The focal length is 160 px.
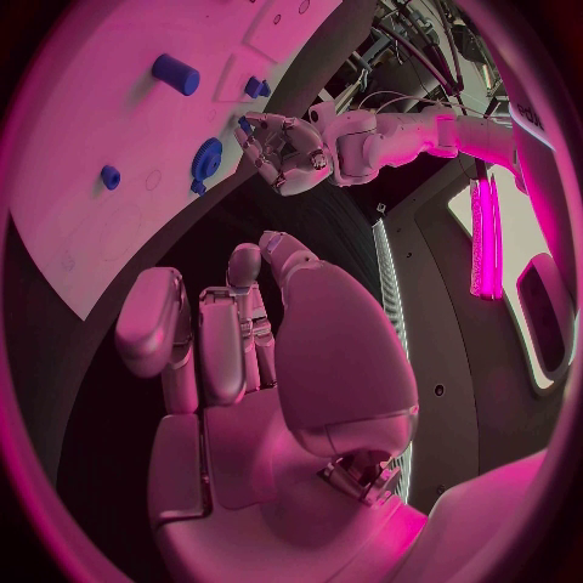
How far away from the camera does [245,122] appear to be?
201 mm

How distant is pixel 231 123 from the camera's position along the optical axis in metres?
0.204

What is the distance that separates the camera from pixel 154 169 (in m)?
0.131

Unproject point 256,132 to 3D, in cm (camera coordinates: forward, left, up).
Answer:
(31.3, 7.2, 29.9)

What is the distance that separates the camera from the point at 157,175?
0.463 ft

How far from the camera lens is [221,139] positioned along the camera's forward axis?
0.700ft

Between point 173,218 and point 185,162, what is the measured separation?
10.2cm

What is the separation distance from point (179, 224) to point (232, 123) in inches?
7.09

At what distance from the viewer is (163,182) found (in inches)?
6.28

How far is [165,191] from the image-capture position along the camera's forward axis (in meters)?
0.173

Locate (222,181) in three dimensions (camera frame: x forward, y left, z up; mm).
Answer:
(329, 149, 204)

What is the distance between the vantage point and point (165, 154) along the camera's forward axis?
0.133 meters

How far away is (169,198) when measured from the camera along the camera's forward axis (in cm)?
19.1

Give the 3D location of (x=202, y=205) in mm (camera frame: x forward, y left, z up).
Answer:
(315, 189, 152)
